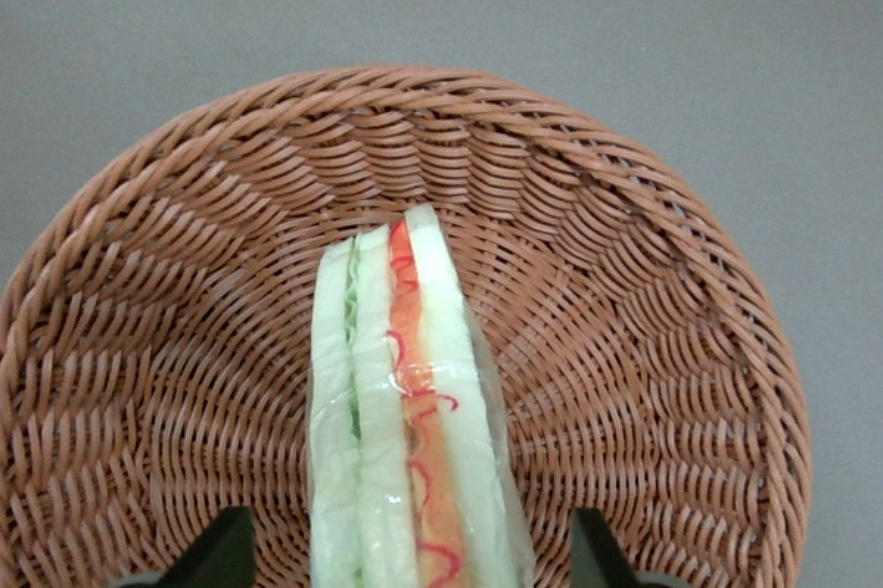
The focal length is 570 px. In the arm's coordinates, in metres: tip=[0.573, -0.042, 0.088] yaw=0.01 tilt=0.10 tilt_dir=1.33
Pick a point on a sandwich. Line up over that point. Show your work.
Sandwich: pixel (412, 463)
Spot straight below the gripper: (417, 520)
Error right in the picture ≈ 0.000 m
Error up in the picture ≈ 0.024 m
Picture right, in the arm's axes = (cos(yaw), sin(yaw)) = (cos(0.01), sin(0.01)) = (1.000, 0.010)
Picture up, in the arm's axes = (-sin(yaw), cos(yaw)) = (-0.010, 1.000)
Move = error right × picture right + error up × picture up = 0.000 × (1.000, 0.010) + 0.024 × (-0.010, 1.000) = (0.000, 0.024) m
New position = tip + move = (0.573, -0.042) + (0.000, 0.024) = (0.573, -0.018) m
Length of the move = √(0.000² + 0.024²) = 0.024 m
Lined up already (within 0.02 m)? 0.024 ≥ 0.02, so no
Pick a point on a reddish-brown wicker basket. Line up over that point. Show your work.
Reddish-brown wicker basket: pixel (646, 344)
Spot straight below the gripper: (417, 520)
Error right in the picture ≈ 0.090 m
Error up in the picture ≈ 0.043 m
Picture right, in the arm's axes = (cos(yaw), sin(yaw)) = (cos(0.01), sin(0.01)) = (1.000, 0.010)
Picture up, in the arm's axes = (-sin(yaw), cos(yaw)) = (-0.010, 1.000)
Move = error right × picture right + error up × picture up = 0.090 × (1.000, 0.010) + 0.043 × (-0.010, 1.000) = (0.090, 0.044) m
New position = tip + move = (0.573, -0.042) + (0.090, 0.044) = (0.663, 0.002) m
Length of the move = √(0.090² + 0.044²) = 0.100 m
Lined up already (within 0.02 m)? 0.100 ≥ 0.02, so no
